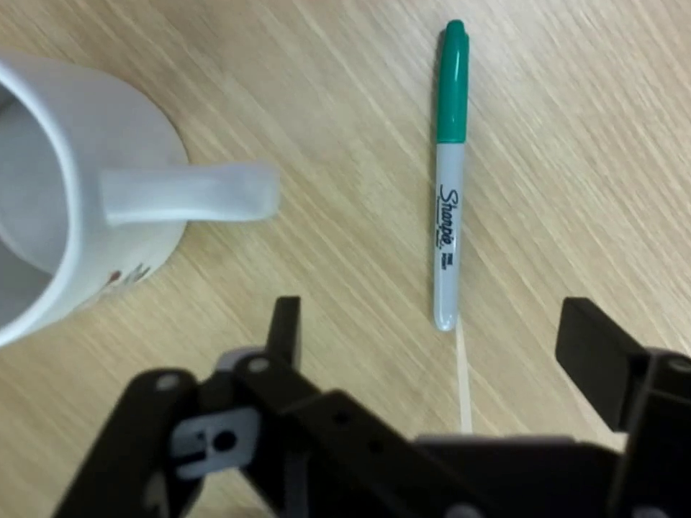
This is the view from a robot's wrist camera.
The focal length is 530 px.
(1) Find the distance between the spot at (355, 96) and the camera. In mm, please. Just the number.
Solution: 236
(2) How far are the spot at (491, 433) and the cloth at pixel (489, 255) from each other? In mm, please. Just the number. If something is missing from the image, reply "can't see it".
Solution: can't see it
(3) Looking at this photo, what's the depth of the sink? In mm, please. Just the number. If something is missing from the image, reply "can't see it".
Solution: can't see it
